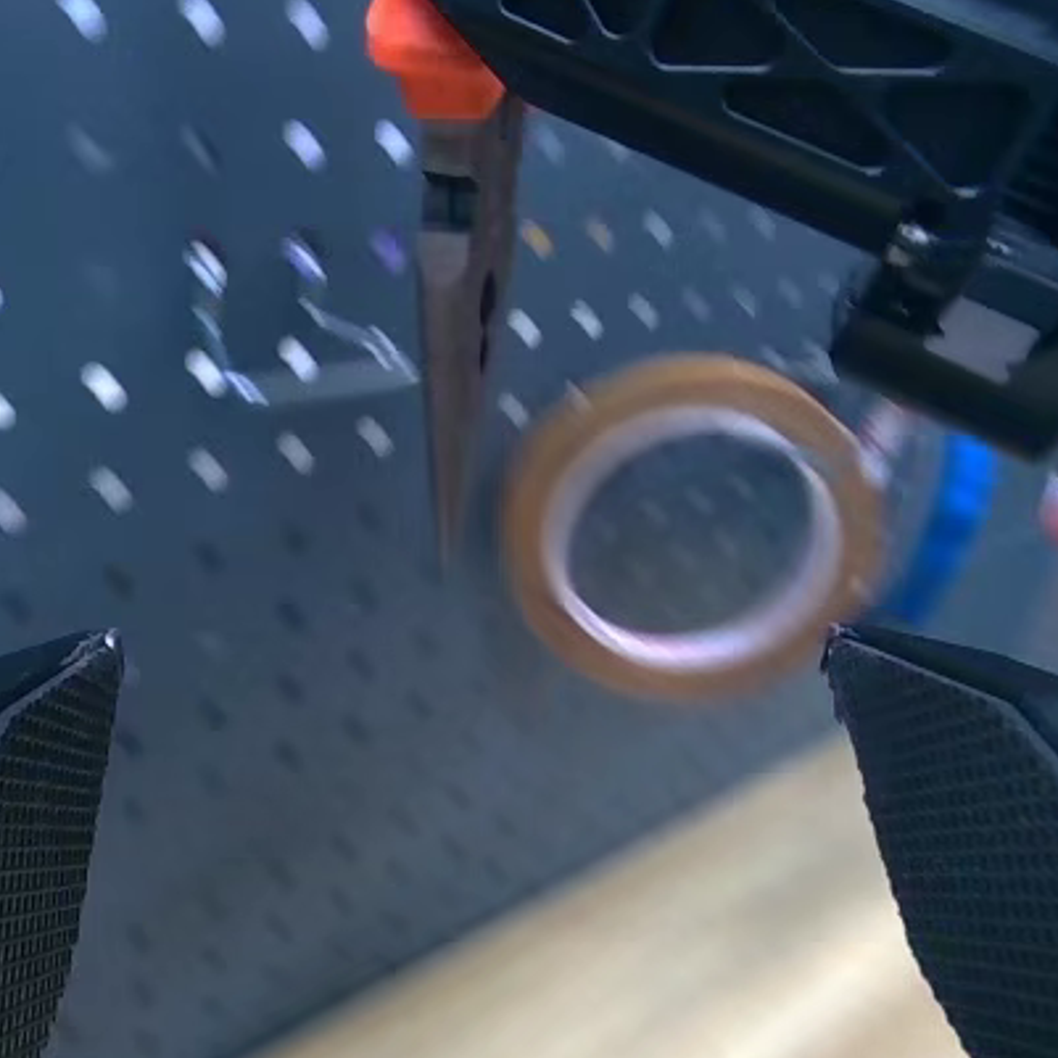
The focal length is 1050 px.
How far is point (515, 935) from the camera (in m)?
0.412
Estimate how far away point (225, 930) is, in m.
0.317
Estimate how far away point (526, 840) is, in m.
0.393
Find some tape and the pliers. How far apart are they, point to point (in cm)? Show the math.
Tape: pixel (679, 397), depth ≈ 26.4 cm
Pliers: pixel (468, 120), depth ≈ 11.6 cm
Difference in the image plane ≈ 6.4 cm
Depth difference = 26.4 − 11.6 = 14.8 cm
Total distance = √(difference in the image plane² + depth difference²) = √(6.4² + 14.8²) = 16.1 cm
